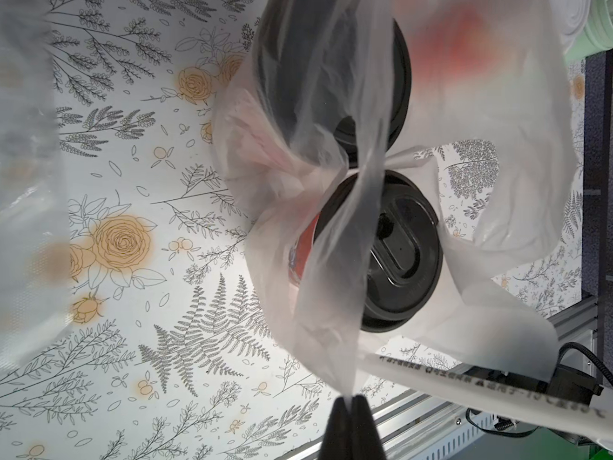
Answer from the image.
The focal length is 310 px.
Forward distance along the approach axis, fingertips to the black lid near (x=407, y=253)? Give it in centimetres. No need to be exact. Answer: Around 9 cm forward.
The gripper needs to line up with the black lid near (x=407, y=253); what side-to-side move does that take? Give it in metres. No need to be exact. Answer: Around 0.03 m right.
